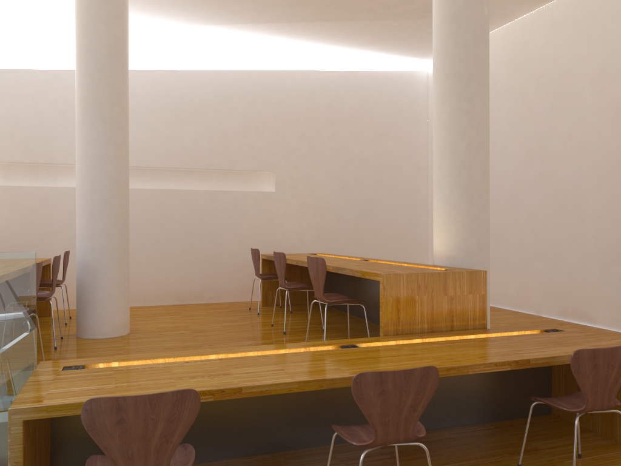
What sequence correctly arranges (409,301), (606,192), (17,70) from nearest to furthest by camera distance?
(409,301) → (606,192) → (17,70)

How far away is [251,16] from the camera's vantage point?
231 inches

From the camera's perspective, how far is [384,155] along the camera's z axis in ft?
24.1

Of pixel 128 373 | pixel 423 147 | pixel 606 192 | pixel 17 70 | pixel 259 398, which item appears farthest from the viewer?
pixel 423 147

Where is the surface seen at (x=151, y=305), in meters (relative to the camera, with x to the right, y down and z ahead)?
(-1.88, 0.86, 6.37)

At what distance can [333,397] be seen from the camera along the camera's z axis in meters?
3.14

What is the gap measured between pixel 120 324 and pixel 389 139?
4.42 m

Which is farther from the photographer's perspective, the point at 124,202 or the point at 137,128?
the point at 137,128

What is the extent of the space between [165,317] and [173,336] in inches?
41.1

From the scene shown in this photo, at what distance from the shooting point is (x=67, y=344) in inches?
164

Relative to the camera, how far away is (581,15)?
16.4 feet

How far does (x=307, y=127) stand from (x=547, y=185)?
9.95 ft

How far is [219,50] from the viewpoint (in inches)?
266

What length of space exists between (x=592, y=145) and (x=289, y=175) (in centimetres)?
348

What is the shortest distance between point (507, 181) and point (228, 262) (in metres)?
3.42

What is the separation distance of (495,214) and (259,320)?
9.79 feet

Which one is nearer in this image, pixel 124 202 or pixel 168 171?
pixel 124 202

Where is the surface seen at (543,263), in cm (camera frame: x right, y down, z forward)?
(238, 31, 548)

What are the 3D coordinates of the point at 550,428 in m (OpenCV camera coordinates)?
(1.51, 1.23, 3.39)

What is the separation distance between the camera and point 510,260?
235 inches

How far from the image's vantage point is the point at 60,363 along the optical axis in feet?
8.58

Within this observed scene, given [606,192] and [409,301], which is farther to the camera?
[606,192]

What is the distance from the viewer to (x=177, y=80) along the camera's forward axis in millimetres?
6461
